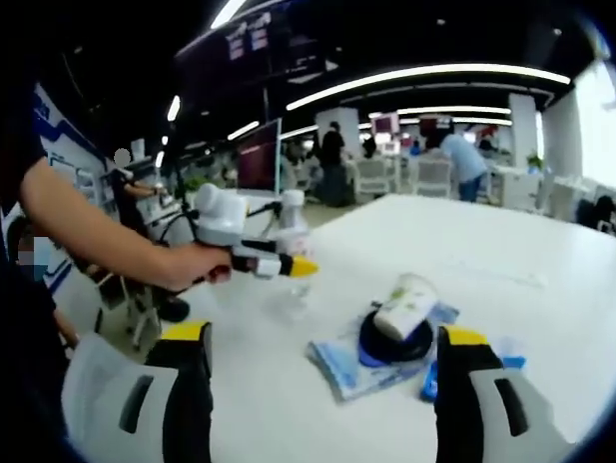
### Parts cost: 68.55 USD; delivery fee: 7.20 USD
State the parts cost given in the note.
The parts cost is 68.55 USD.

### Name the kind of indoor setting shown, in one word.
Office

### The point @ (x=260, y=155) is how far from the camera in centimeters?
Roughly 67.1cm

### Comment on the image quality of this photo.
The image is soft and slightly blurry, with wide-angle distortion and dark corners.

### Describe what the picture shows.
A gripper with yellow-tipped fingers faces a white table holding a patterned paper cup, a blue-and-white package and a clear bottle, while someone's arm holds another yellow-tipped device and people work in the background.

